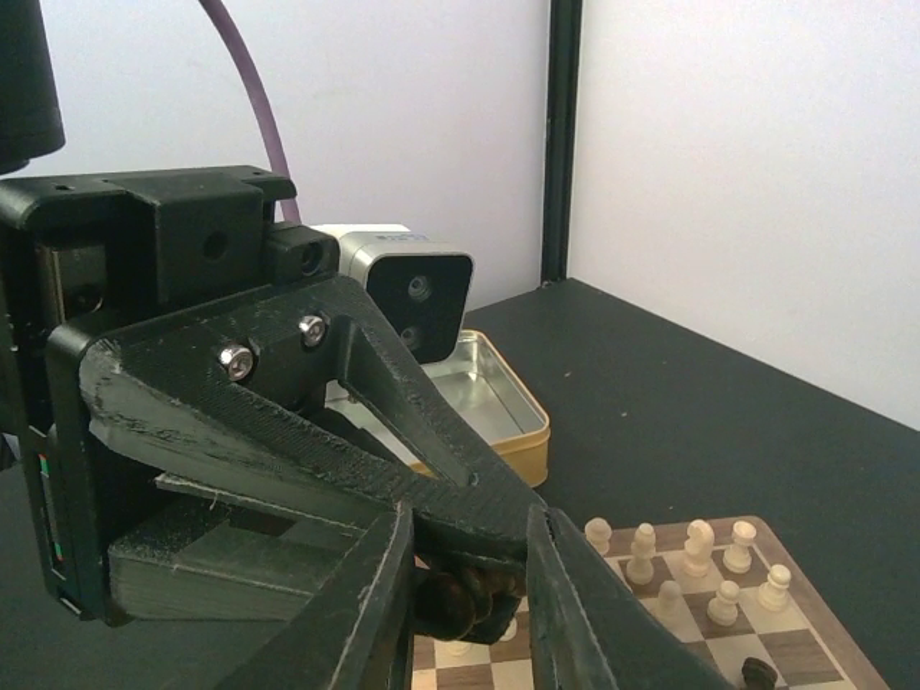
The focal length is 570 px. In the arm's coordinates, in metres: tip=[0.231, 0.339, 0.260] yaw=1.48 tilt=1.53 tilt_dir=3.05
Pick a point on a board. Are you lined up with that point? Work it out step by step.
Board: at (802, 640)
Where the gripper would land, going straight down: (470, 542)
Error right in the image ~ 0.184 m
Error up in the image ~ 0.133 m, after correcting for the viewing angle (in raw pixels, the point is below the landing spot)
Image right, in the arm's axes = (cos(yaw), sin(yaw)) = (cos(1.48), sin(1.48)) = (0.091, 0.996)
Image up, in the arm's axes = (-sin(yaw), cos(yaw)) = (-0.996, 0.091)
Move = error right * image right + error up * image up = 0.184 * (0.091, 0.996) + 0.133 * (-0.996, 0.091) = (-0.116, 0.195) m
Goal = tip + move = (0.231, 0.339) + (-0.116, 0.195) = (0.115, 0.534) m
Length of the move = sqrt((-0.116)**2 + 0.195**2) = 0.227 m
Lined up (within 0.02 m)? 0.227 >= 0.02, so no
